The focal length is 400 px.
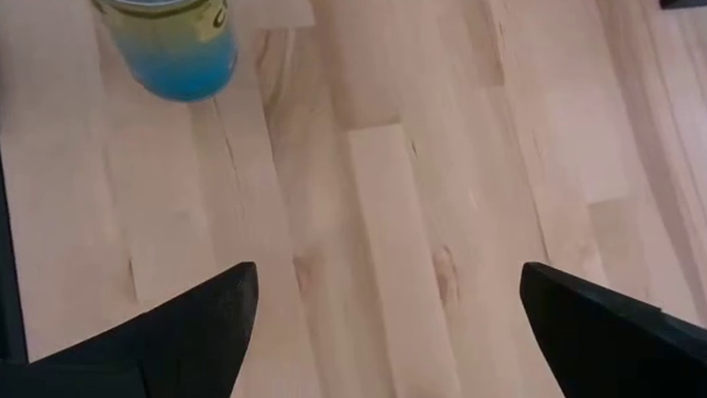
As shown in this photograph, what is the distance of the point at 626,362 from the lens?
0.070 meters

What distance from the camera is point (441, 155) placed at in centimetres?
28.6

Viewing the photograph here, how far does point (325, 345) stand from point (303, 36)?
207 millimetres

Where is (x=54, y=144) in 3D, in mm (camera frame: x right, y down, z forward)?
(-174, -32, 233)

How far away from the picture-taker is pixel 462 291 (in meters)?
0.272

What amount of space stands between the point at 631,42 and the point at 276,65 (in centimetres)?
30.8

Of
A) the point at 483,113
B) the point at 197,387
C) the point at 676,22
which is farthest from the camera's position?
the point at 676,22

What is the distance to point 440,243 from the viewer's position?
0.275m

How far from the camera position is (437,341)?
26.2 centimetres

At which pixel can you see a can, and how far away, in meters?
(164, 33), 0.183 meters

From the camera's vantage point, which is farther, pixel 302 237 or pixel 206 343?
pixel 302 237

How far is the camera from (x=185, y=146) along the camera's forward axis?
0.816 ft

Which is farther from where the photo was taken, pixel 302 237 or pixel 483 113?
pixel 483 113

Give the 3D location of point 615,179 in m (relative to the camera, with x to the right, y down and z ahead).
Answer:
(0.212, -0.016, 0.318)

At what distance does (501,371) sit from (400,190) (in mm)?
143

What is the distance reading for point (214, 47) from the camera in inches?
8.43

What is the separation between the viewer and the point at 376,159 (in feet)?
0.902

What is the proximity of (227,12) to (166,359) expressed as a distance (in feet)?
0.626
